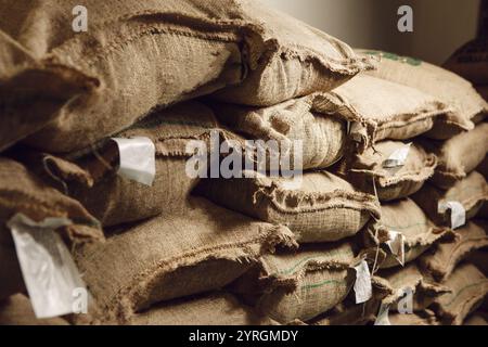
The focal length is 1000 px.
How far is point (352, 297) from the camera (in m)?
3.370
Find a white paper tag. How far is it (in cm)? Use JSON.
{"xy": [46, 265], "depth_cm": 227.5}
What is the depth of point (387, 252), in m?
3.422
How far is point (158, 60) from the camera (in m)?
2.516
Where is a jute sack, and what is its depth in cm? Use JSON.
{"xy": [172, 257], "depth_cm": 263.4}
